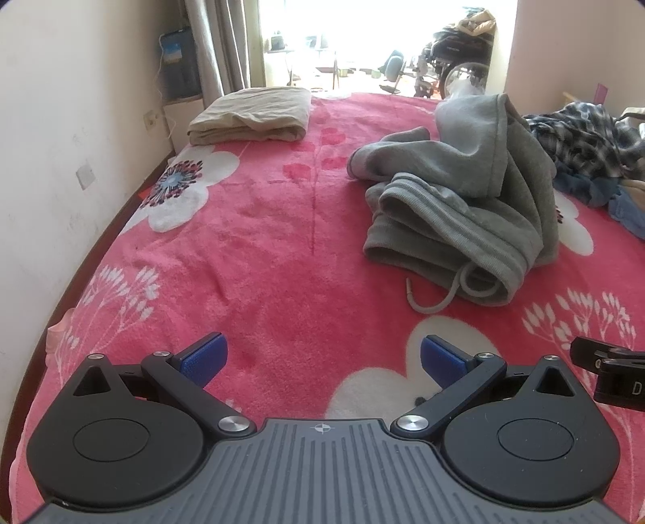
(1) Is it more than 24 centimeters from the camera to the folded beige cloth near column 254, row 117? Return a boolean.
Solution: true
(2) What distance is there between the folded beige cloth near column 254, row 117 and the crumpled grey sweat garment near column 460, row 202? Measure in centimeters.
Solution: Just about 38.6 centimeters.
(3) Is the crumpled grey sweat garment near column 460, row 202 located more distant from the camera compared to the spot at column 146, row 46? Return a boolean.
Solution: false
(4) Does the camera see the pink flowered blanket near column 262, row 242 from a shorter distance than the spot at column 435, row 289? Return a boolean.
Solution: false
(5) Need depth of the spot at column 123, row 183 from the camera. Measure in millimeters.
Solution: That's 1080 millimeters.
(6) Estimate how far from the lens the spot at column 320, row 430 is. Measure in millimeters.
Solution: The spot at column 320, row 430 sits about 61 millimeters away.
